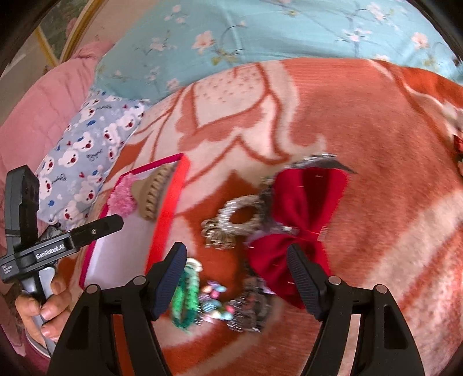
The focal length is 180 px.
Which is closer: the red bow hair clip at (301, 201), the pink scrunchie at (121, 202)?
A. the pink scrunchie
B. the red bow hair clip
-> B
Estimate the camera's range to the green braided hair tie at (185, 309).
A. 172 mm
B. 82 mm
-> A
